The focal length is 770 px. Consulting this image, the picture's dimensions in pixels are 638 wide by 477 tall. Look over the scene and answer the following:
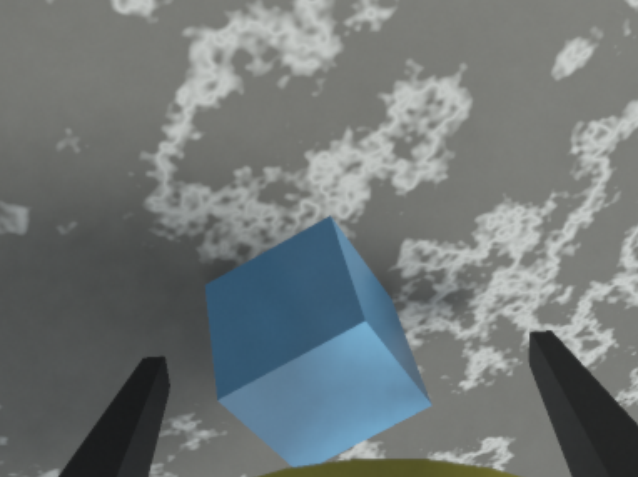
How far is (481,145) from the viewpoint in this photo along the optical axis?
0.144 m

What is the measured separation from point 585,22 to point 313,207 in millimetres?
59

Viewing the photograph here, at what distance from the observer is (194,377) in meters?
0.169

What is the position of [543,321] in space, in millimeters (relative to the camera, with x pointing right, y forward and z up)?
(53, 180, -19)

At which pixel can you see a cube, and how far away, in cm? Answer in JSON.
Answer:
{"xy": [311, 347], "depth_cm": 12.8}

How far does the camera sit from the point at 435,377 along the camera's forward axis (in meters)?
0.185

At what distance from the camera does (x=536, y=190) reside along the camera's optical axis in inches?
6.06

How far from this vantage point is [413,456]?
0.204 m

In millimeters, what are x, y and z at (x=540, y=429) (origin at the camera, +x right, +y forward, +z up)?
(59, 208, -51)

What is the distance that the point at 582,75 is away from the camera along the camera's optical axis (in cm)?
13.8

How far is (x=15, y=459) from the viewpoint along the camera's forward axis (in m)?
0.174

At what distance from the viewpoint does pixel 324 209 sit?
0.481ft
